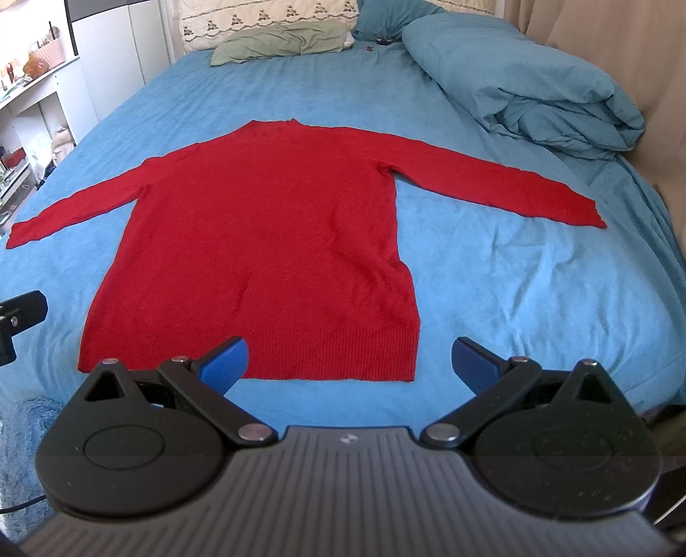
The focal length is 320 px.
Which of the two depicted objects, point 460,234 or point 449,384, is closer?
point 449,384

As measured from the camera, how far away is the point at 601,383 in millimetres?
63

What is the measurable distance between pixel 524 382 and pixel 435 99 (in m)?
0.902

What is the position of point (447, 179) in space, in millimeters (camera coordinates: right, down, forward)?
(167, -157, 507)

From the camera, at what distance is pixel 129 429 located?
1.98 inches

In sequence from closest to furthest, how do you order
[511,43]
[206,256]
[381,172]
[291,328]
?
[291,328], [206,256], [381,172], [511,43]

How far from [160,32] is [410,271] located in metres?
2.034

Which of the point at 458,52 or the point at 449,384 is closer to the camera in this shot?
the point at 449,384

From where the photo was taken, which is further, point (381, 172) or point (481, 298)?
point (381, 172)

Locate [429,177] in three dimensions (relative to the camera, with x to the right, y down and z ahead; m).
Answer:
(0.137, -0.159, 0.509)

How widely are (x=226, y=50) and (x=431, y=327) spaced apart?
5.046ft

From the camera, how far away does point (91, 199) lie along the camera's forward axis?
0.507 m

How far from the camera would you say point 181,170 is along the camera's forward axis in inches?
21.52

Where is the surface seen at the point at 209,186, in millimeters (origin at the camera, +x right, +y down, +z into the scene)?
(-240, -148, 503)

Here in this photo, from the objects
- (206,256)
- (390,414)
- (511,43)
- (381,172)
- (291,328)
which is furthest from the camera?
(511,43)

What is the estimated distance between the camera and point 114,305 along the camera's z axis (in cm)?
32.3

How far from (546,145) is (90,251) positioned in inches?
37.86

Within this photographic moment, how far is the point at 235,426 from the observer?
0.198 ft

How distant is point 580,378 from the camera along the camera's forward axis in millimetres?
68

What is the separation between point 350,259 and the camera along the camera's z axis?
39.2 centimetres

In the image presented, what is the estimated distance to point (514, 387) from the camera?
2.85 inches

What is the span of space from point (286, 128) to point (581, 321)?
658 millimetres

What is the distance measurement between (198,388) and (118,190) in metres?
0.658
